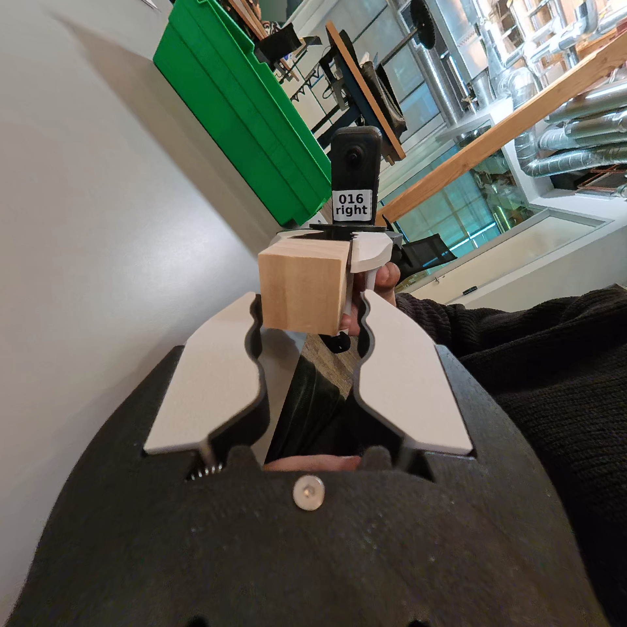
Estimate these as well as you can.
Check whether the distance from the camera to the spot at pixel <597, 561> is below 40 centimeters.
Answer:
yes
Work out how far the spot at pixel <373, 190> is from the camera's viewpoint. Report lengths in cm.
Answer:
approx. 24.9 centimeters
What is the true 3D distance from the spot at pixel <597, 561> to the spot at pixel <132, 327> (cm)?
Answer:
approx. 30.5 centimeters
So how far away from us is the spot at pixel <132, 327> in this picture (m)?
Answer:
approx. 0.153 meters
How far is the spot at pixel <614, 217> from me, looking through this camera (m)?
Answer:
approx. 2.475 meters
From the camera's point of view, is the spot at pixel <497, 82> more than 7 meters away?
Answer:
no
